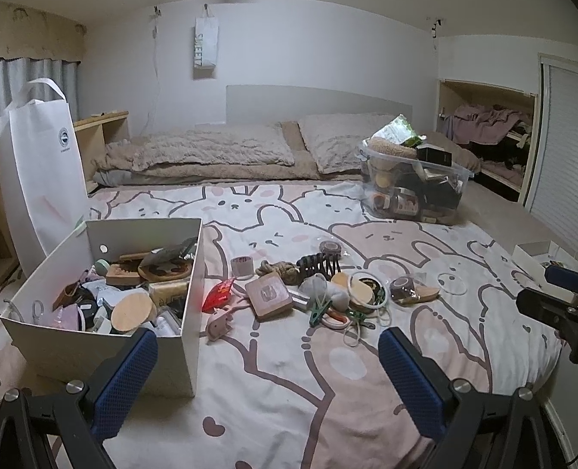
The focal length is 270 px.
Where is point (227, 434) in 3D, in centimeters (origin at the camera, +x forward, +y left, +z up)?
(22.5, 6.3, -22.0)

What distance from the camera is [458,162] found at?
1220 mm

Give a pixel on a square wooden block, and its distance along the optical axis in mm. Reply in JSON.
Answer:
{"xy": [271, 295], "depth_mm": 431}

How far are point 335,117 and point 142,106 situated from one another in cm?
105.2

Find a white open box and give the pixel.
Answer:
(189, 329)

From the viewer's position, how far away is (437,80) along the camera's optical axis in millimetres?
1405

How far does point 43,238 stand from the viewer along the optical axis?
0.359 m

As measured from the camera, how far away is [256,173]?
3.428 ft

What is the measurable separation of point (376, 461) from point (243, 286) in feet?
1.229

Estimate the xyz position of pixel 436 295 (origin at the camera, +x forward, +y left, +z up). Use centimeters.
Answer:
(46.8, -30.2, -11.6)

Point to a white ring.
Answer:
[454, 282]

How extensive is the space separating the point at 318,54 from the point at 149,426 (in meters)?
1.642

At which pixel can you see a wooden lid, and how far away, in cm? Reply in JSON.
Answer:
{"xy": [357, 289], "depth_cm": 44.5}

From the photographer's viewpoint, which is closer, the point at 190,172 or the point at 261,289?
the point at 261,289

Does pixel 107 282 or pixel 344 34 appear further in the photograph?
pixel 344 34

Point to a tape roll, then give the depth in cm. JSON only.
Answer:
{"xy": [404, 287], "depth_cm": 44.3}

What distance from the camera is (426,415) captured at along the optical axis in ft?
0.206

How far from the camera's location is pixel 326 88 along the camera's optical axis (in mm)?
1349

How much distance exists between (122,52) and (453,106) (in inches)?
83.40

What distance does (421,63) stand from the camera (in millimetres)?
1334

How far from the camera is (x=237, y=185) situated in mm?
958

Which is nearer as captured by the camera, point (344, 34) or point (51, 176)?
point (51, 176)

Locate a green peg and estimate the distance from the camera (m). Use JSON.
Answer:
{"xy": [321, 310], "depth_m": 0.415}
